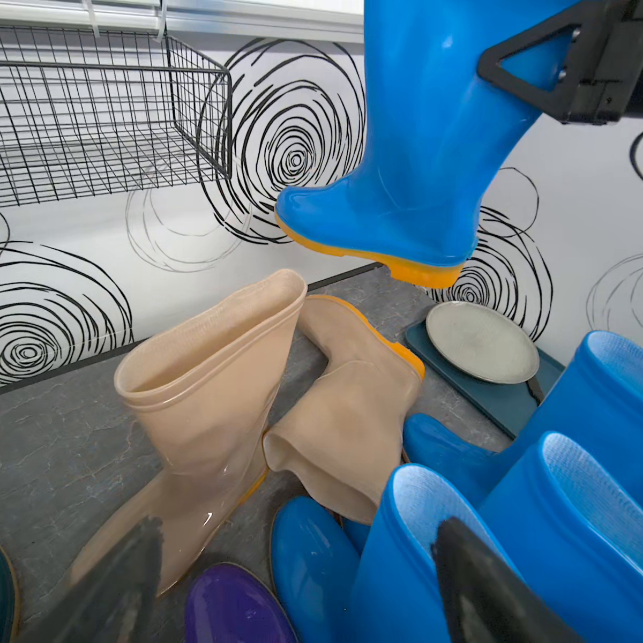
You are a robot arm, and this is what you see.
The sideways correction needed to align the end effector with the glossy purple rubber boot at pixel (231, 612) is 6 cm to the left.
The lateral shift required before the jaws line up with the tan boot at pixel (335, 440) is 4 cm to the right.
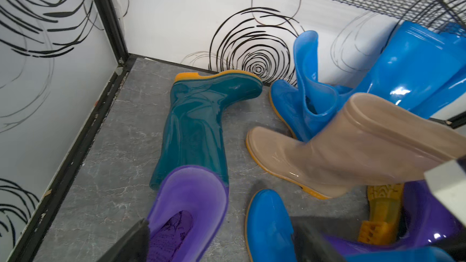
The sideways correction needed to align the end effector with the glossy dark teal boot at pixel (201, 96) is 5 cm to the left.
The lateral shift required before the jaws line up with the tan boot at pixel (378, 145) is 20 cm to the right.
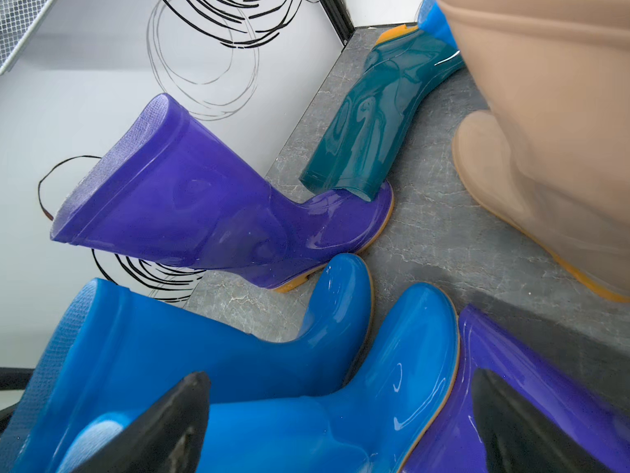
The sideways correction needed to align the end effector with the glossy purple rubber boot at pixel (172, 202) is 15 cm to the left.
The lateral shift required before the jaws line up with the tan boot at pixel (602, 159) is 12 cm to the right.
